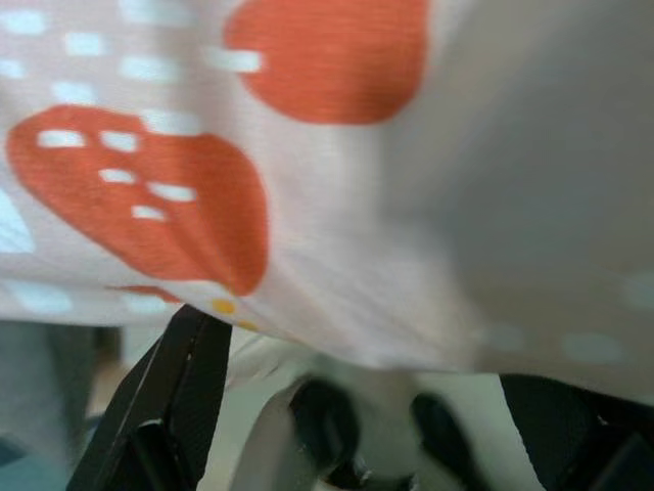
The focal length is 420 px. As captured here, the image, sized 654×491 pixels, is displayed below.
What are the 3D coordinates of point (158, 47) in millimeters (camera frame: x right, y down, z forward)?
(-25, -29, 62)

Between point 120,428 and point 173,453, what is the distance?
0.034ft

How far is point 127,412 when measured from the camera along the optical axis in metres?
0.068

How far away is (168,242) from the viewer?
0.254ft

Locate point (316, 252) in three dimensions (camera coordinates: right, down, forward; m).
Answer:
(-0.002, 0.002, 0.067)

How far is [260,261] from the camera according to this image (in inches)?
2.85

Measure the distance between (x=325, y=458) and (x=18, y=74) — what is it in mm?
344

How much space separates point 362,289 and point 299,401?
0.992 feet

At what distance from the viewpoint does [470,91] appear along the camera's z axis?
0.201 ft

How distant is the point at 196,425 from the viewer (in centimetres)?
7.7

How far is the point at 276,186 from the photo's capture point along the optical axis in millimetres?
66

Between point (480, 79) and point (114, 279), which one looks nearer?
point (480, 79)

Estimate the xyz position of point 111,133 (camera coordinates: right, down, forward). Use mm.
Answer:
(-36, -18, 69)

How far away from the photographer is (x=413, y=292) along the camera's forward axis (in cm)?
6.6

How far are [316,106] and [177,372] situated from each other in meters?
0.052

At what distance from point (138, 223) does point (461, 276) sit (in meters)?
0.058

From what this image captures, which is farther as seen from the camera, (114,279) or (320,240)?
(114,279)

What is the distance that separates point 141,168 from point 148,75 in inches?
0.60

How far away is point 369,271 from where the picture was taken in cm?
6.6

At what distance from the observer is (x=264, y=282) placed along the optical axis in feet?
0.244
